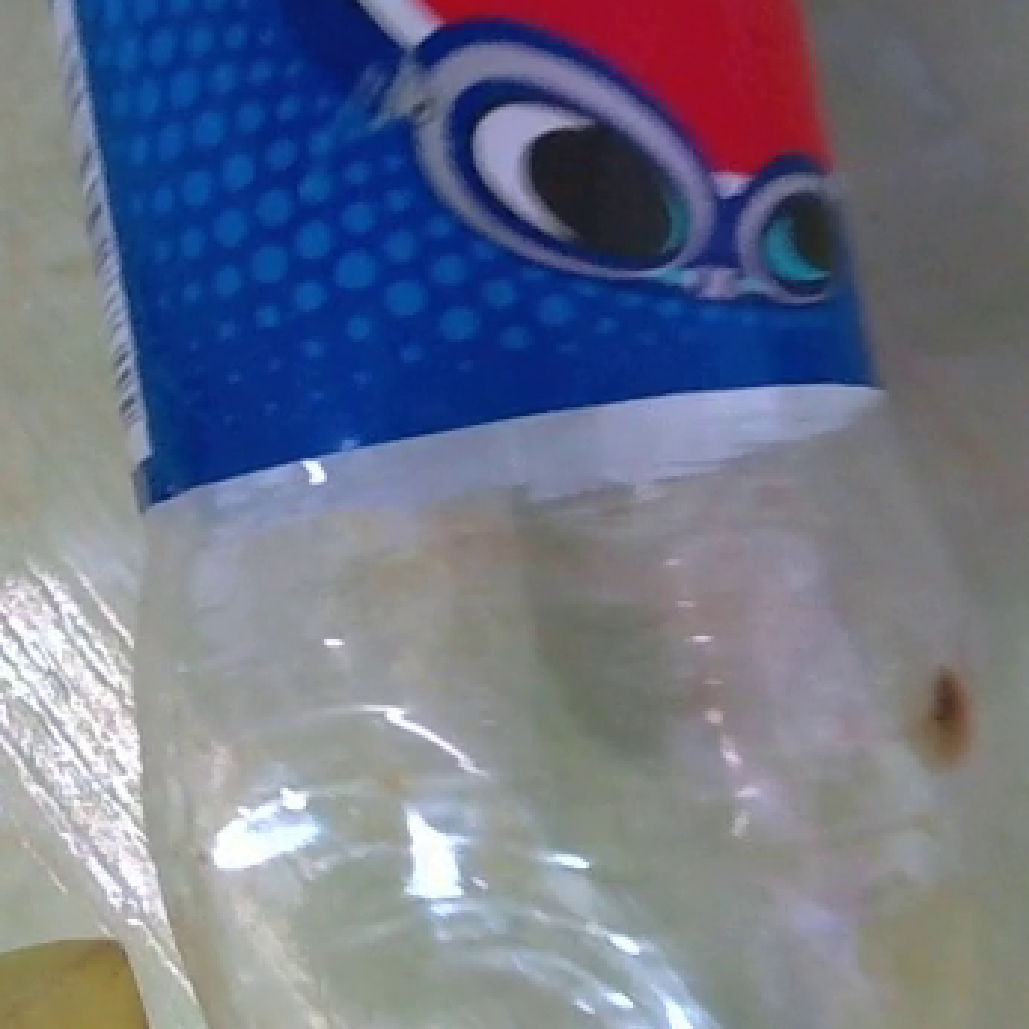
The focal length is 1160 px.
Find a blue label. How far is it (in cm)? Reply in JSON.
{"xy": [447, 126], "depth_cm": 6.7}
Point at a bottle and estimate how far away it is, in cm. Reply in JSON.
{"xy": [554, 676], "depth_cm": 6.9}
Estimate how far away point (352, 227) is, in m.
0.067
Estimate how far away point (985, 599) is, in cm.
12.0
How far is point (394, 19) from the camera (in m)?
0.067
